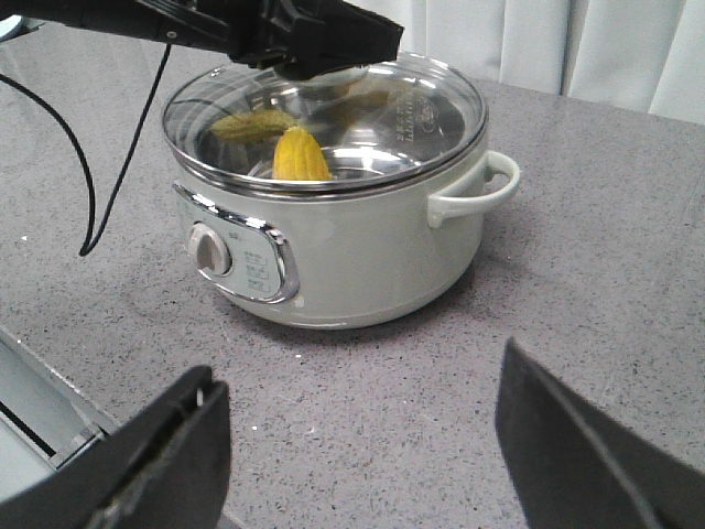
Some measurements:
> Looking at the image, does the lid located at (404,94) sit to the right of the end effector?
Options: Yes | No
Yes
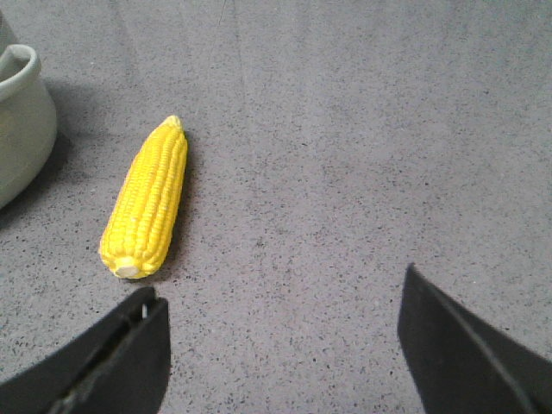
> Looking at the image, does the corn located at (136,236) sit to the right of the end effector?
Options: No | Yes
No
